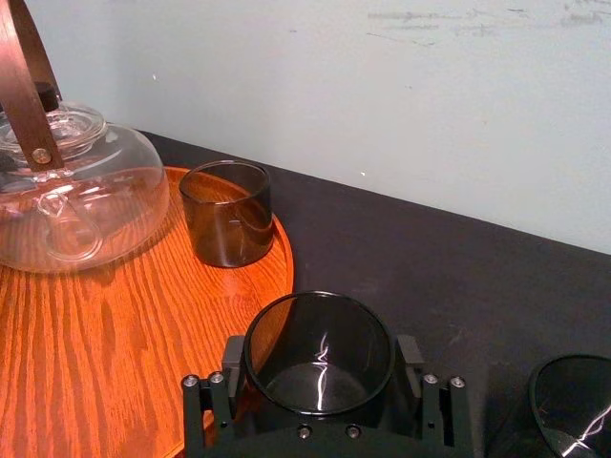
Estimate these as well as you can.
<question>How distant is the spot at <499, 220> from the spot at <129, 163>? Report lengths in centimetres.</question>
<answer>The distance is about 32.2cm.</answer>
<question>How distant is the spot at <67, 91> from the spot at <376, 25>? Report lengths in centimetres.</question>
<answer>The distance is about 50.4cm.</answer>
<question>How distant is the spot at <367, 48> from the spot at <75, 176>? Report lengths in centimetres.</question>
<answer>The distance is about 25.6cm.</answer>
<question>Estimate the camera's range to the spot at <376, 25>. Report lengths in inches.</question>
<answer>About 12.5in.</answer>
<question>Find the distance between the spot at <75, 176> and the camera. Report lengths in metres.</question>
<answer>Somewhere near 0.249m.</answer>
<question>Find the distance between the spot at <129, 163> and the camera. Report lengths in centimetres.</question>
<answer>I'd say 28.0cm.</answer>
